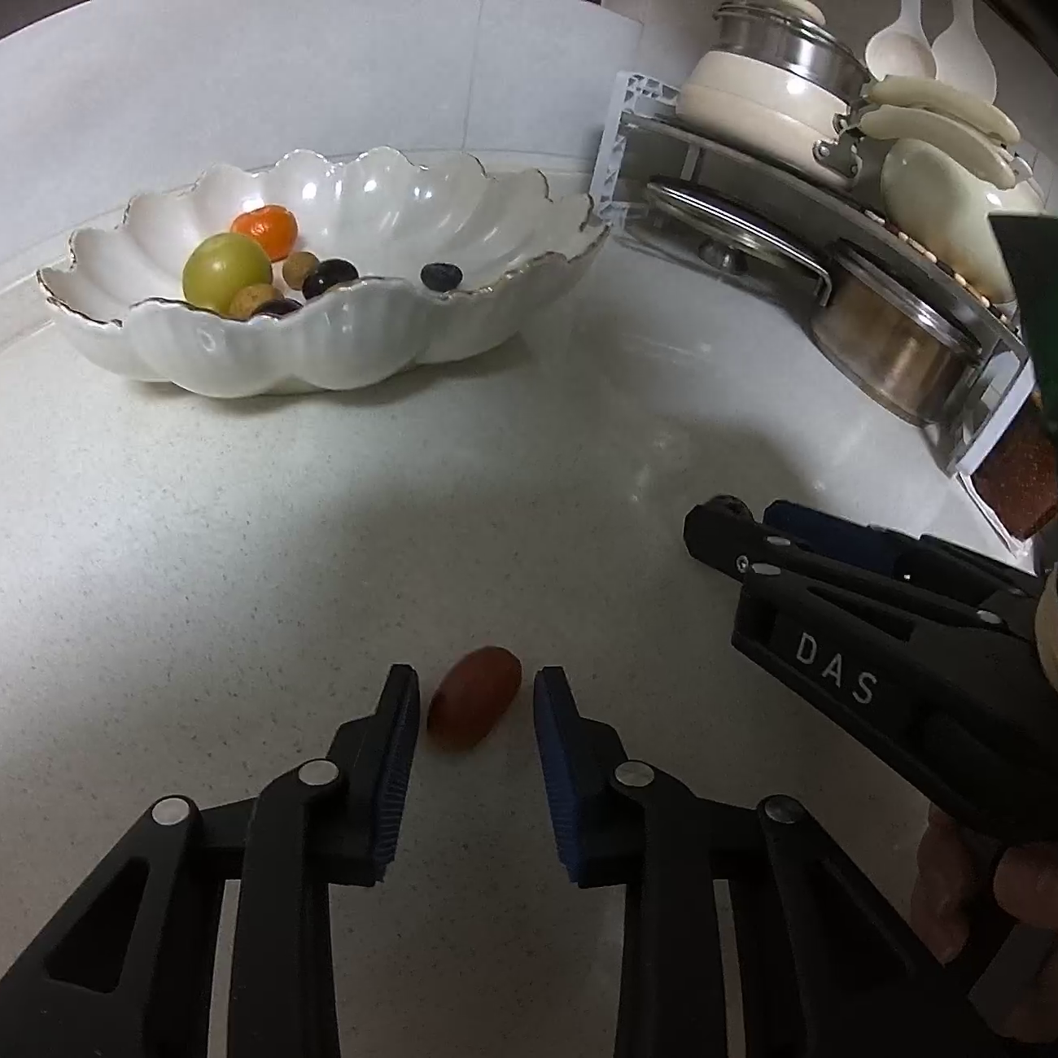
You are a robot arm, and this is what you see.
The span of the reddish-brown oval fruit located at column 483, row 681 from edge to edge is 1.7 centimetres.
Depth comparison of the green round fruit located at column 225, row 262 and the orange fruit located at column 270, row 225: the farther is the orange fruit.
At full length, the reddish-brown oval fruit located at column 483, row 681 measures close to 2.9 centimetres.
